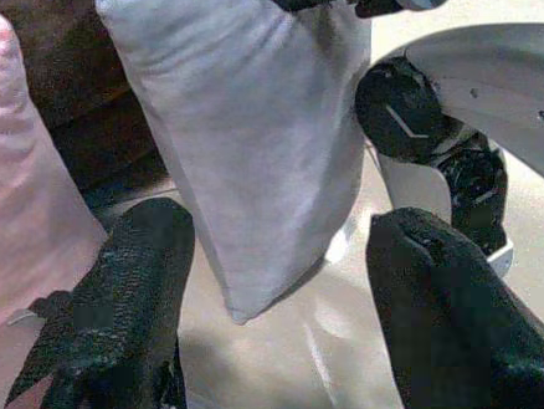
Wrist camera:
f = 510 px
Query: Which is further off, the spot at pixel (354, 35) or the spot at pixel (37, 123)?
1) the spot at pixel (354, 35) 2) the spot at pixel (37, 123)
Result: 1
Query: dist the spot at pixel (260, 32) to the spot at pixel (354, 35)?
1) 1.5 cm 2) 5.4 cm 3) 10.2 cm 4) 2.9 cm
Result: 3
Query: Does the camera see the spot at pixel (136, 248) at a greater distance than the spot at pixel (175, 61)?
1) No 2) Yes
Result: 1
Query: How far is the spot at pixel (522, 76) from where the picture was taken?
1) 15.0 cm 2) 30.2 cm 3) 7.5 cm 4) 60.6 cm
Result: 2
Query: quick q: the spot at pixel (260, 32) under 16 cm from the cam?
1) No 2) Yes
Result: 1
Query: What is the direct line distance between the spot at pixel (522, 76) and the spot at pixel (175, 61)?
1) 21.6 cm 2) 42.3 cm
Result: 1
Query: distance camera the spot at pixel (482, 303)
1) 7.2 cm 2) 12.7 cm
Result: 1
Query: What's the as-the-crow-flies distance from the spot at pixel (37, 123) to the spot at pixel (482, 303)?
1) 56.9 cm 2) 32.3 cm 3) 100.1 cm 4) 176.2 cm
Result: 2
